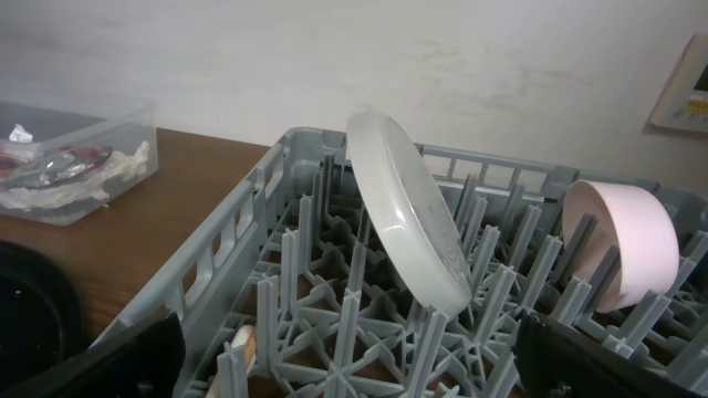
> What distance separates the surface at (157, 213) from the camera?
43.7 centimetres
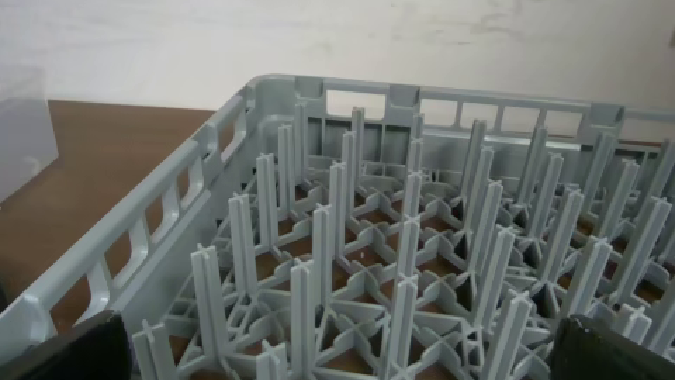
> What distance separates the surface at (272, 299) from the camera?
33.8 centimetres
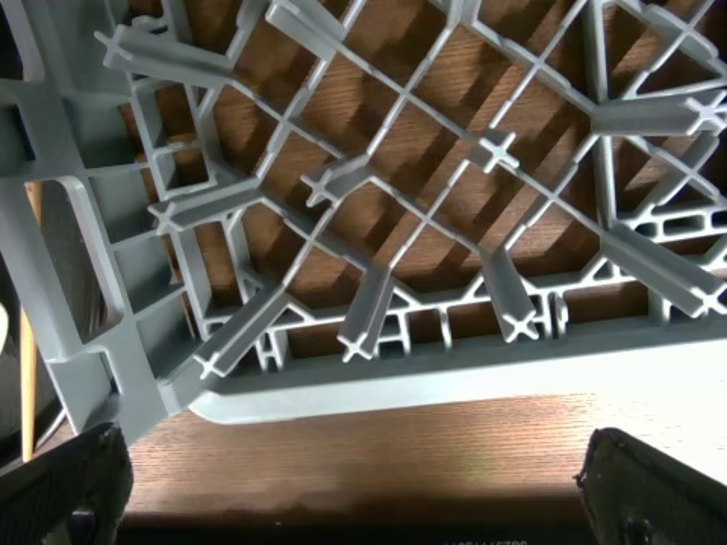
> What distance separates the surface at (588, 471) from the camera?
9.6 centimetres
